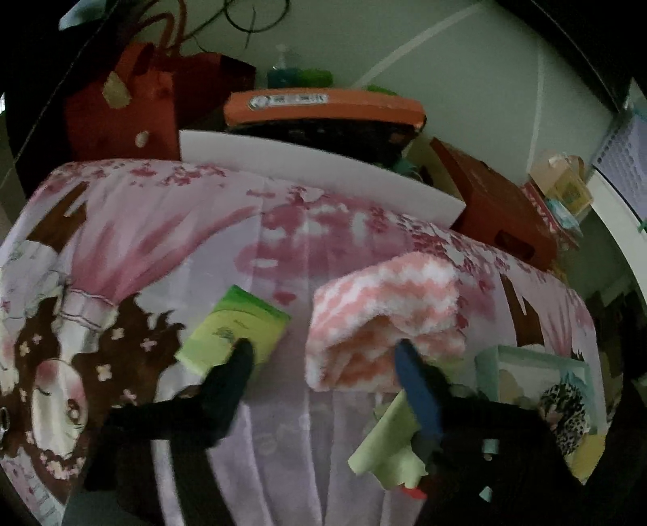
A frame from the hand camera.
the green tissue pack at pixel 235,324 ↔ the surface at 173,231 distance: 12.1 cm
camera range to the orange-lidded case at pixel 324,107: 22.9 cm
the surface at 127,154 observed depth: 26.8 cm
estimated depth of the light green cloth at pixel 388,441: 12.0 cm
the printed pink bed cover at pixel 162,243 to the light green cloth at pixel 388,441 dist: 22.9 cm
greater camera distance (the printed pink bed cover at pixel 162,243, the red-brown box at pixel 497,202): The red-brown box
